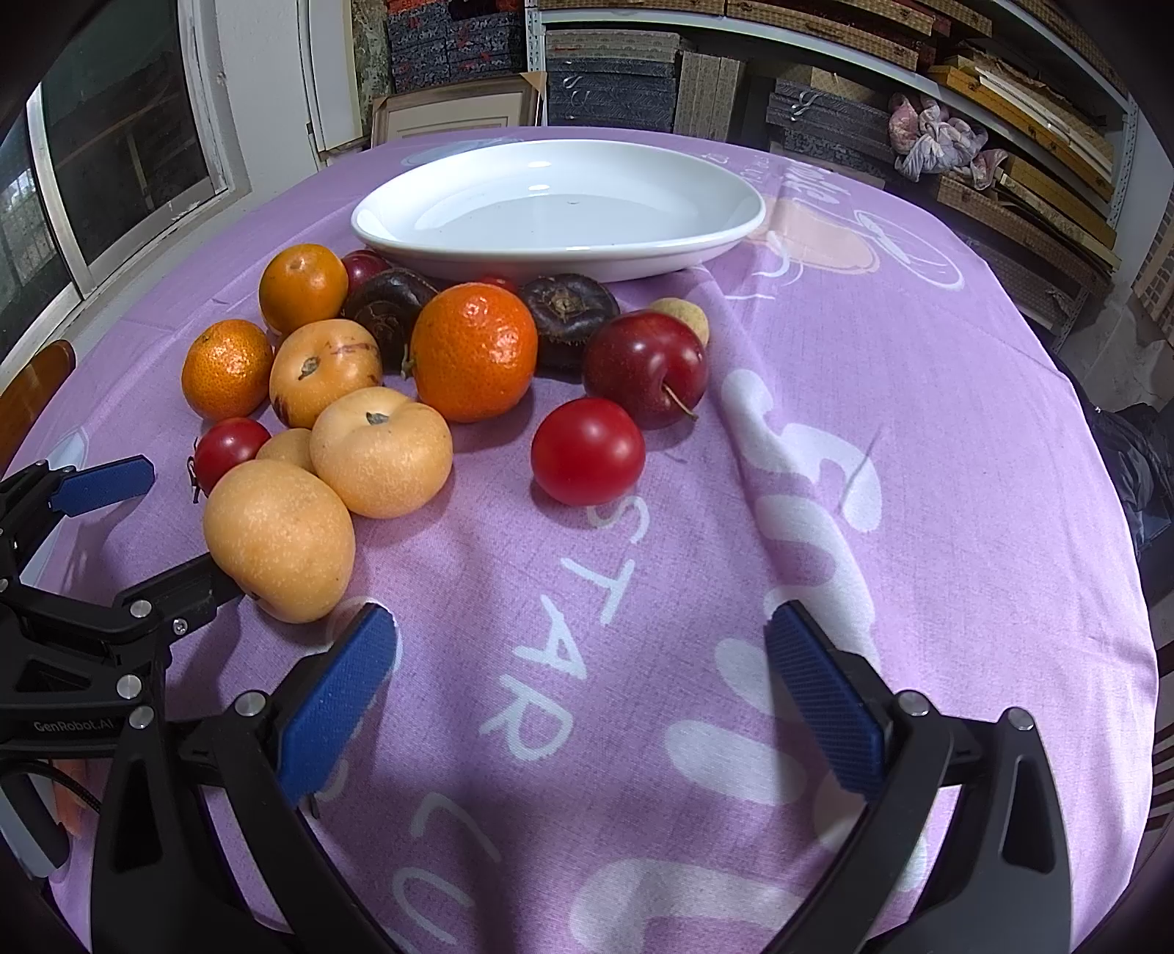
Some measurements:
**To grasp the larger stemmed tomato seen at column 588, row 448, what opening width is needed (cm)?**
3.2 cm

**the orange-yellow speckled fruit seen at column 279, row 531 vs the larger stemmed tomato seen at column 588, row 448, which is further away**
The larger stemmed tomato

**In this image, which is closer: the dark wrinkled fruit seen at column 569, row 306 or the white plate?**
The dark wrinkled fruit

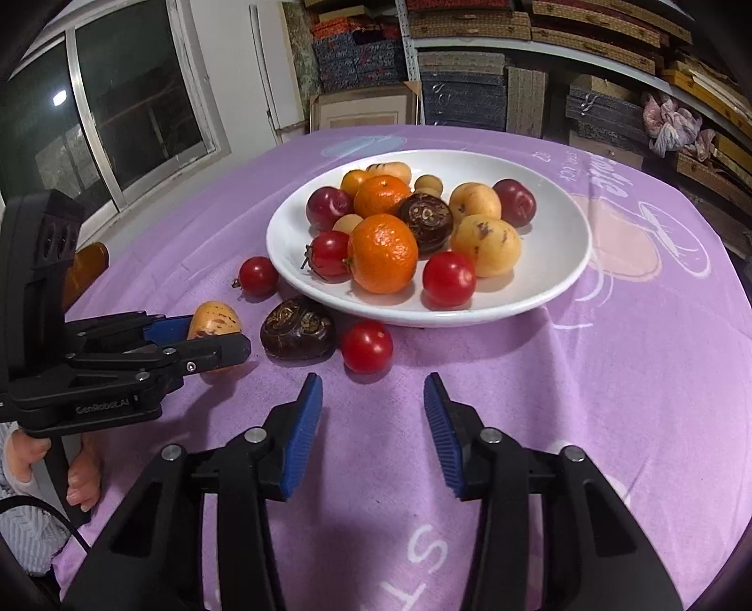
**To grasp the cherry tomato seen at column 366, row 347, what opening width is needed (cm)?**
2.6 cm

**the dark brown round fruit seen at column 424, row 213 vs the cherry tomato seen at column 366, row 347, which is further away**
The dark brown round fruit

